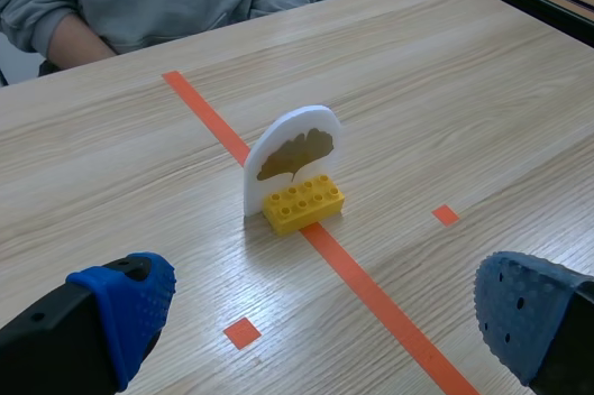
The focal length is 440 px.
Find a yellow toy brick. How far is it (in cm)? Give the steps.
Location: (294, 207)
Edges: (267, 218), (340, 190)
Size in the image = √((340 - 267)² + (218 - 190)²) = 78 px
Actual size ≈ 6.9 cm
Depth = focal length × actual size / size in the image = 440 × 6.9 / 78 = 38.9 cm
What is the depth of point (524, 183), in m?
0.439
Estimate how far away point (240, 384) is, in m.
0.300
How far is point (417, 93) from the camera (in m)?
0.519
